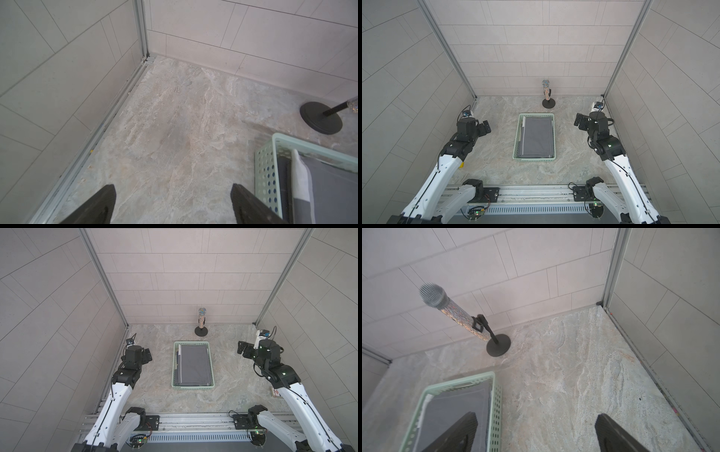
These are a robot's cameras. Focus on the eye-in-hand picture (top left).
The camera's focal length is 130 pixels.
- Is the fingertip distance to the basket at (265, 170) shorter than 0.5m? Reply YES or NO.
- YES.
